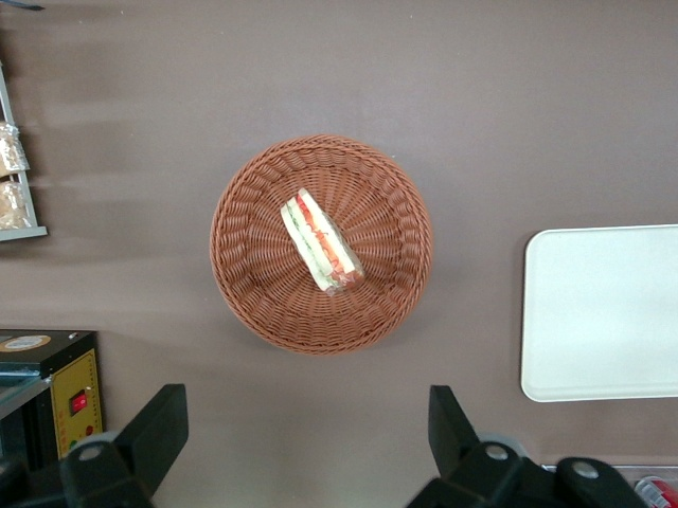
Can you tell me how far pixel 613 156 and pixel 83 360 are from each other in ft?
2.623

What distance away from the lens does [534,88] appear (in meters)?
0.555

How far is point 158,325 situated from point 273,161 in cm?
30.8

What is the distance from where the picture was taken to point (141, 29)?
546 millimetres

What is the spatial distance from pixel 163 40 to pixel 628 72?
0.627 meters

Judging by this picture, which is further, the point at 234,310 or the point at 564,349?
the point at 564,349

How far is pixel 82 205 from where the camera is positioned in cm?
58.6

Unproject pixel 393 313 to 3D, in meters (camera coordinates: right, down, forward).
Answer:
(0.070, 0.074, 0.560)

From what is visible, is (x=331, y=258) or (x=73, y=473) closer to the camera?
(x=73, y=473)

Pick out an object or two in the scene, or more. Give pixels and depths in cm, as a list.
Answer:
- sandwich (320, 241): 49.3 cm
- round reddish-brown basket (249, 279): 58.4 cm
- cream tray (604, 311): 60.7 cm

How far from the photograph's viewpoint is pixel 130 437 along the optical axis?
113 millimetres

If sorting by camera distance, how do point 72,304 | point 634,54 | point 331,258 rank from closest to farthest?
point 331,258, point 634,54, point 72,304

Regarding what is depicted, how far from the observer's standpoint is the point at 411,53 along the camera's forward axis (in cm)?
54.8

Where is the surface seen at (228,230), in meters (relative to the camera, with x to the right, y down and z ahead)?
(-0.152, -0.039, 0.550)

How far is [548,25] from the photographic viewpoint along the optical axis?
0.542 m

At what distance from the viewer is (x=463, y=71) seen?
552 mm

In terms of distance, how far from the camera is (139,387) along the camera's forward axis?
63.4 cm

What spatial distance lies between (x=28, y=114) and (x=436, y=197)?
0.580 metres
